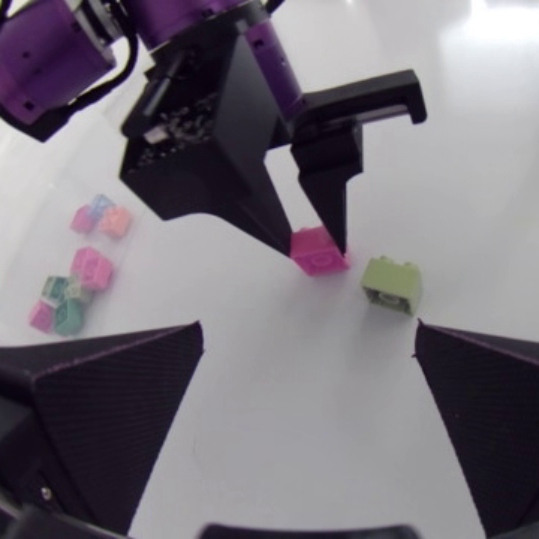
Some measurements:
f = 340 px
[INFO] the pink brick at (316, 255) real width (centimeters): 3.1
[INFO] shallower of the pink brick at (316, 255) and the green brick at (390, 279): green brick
